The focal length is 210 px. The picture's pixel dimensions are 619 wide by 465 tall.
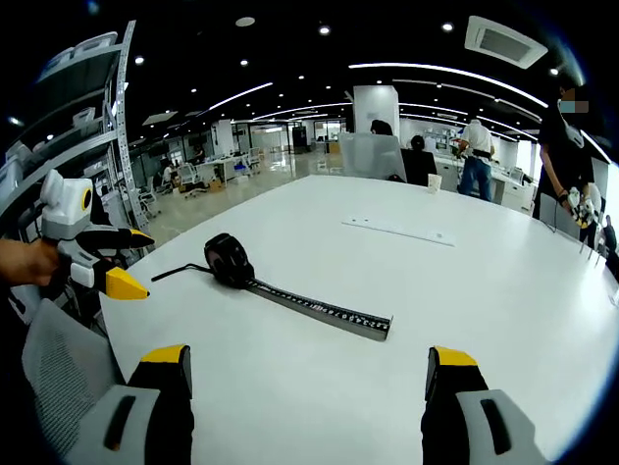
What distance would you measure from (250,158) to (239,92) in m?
1.837

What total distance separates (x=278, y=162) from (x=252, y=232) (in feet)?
16.233

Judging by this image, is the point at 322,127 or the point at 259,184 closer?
the point at 259,184

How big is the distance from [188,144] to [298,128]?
134.29 inches

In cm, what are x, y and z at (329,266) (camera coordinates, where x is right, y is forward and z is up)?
(3.5, 37.0, -6.1)

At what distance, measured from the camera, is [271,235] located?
1.633 ft

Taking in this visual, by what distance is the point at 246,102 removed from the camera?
487.3 centimetres

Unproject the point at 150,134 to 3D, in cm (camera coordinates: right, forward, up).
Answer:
(-466.3, 428.2, 299.6)

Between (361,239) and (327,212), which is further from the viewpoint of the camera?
(327,212)

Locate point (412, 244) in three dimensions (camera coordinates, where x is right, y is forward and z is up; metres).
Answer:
(0.226, 0.415, -0.024)

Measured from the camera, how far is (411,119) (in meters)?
5.160

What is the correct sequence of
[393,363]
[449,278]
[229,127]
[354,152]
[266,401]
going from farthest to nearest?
[229,127], [354,152], [449,278], [393,363], [266,401]

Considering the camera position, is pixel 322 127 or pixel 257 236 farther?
pixel 322 127

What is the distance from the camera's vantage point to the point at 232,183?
4549 millimetres

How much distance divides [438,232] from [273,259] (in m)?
0.409

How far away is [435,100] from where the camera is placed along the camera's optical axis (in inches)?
168.31

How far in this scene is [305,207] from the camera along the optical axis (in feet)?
2.176

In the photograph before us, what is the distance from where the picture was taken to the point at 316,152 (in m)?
5.177

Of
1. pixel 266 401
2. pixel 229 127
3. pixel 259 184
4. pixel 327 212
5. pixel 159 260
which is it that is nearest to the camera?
pixel 266 401

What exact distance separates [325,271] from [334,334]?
0.443 feet

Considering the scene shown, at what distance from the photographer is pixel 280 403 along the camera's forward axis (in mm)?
157

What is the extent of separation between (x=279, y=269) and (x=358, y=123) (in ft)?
16.927

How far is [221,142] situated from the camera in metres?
5.242
